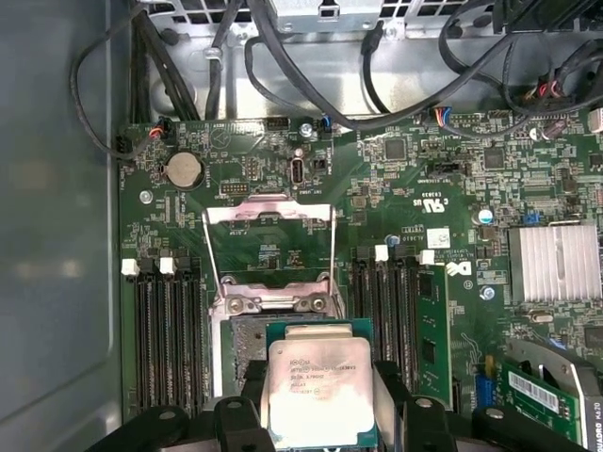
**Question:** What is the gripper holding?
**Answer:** A computer processor (CPU)

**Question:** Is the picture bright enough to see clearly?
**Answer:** Yes, the scene is well lit, though fine print is hard to read.

**Question:** Can you tell how far pixel (98, 272) is from the camera (cm)? Reply in plain English.
**Answer:** The range from the camera to pixel (98, 272) is 19.7 centimeters.

**Question:** Please tell me whether pixel (333, 413) or the spot at pixel (268, 204) is farther from the camera. Reply in plain English.
**Answer:** Out of pixel (333, 413) and the spot at pixel (268, 204), the one further from the camera is the spot at pixel (268, 204).

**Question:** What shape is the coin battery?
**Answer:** It is round and flat, like a disc.

